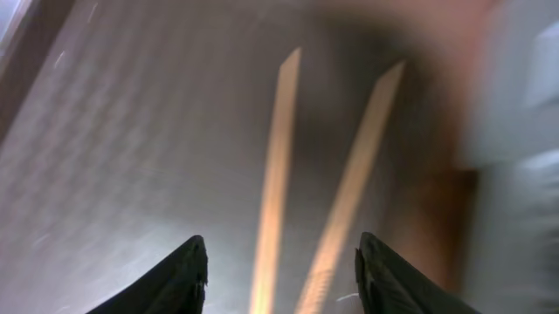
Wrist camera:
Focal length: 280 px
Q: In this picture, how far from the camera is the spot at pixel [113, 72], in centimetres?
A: 21.0 centimetres
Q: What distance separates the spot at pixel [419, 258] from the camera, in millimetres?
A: 215 millimetres
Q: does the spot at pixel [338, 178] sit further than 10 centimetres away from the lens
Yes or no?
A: yes
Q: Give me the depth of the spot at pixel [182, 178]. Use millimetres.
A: 205 millimetres
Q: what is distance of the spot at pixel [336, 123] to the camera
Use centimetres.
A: 21.9 centimetres
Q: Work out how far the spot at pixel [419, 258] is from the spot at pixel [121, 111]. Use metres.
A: 0.249 metres
